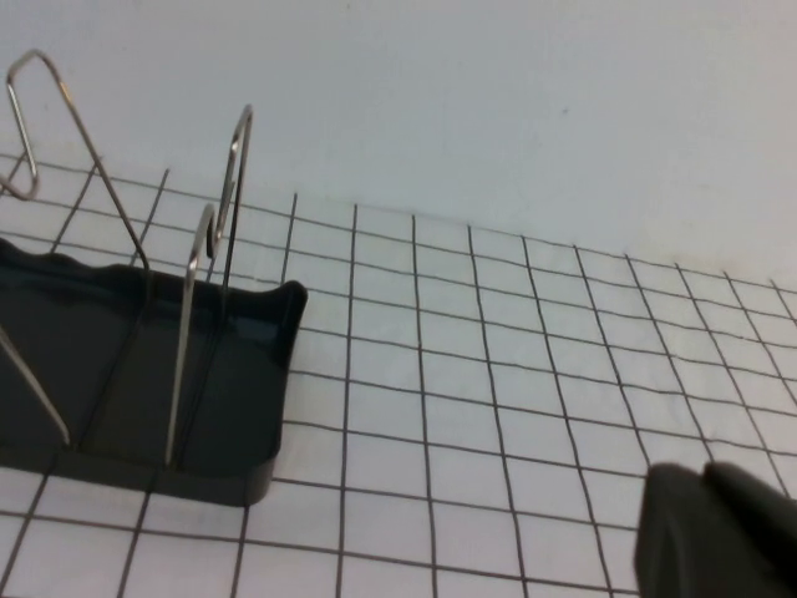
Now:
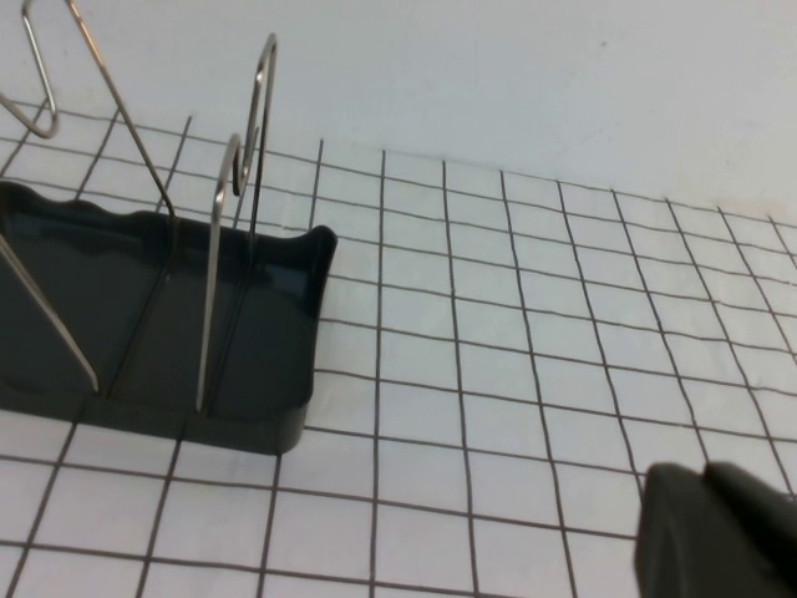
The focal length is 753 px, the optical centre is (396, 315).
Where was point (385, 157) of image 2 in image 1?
[357, 211]
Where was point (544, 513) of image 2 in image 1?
[506, 564]
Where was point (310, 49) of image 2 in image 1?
[285, 109]
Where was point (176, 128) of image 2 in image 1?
[153, 181]
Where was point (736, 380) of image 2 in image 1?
[691, 432]
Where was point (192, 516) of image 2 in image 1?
[159, 569]
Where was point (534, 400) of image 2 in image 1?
[497, 451]
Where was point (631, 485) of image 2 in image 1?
[590, 535]
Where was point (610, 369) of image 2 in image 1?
[571, 421]
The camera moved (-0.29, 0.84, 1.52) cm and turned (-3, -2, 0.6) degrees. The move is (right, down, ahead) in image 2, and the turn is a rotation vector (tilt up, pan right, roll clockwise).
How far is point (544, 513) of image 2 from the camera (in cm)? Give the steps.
Match in image 1: (506, 564)
Lens distortion: small
Corrected for the turn = (506, 564) rotated by (3, 2, -0.6) degrees = (533, 521)
Parallax in x = 533 − 544 = -11 px
Pixels from centre = 533 − 396 = 137 px
Depth = (focal length × move right − pixels from centre × move ahead) ÷ parallax = (753 × (-0.29) − 137 × 1.52) ÷ (-11) = (-218.37 − 208.24) ÷ (-11) = -426.61 ÷ (-11) = 38.8 cm
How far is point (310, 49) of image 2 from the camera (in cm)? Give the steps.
Match in image 1: (285, 109)
Lens distortion: small
Corrected for the turn = (285, 109) rotated by (3, 2, -0.6) degrees = (308, 68)
Parallax in y = 68 − 49 = 19 px
Pixels from centre = 68 − 315 = -247 px
Depth = (focal length × move down − pixels from centre × move ahead) ÷ parallax = (753 × 0.84 − (-247) × 1.52) ÷ 19 = (632.52 − (-375.44)) ÷ 19 = 1007.96 ÷ 19 = 53.1 cm
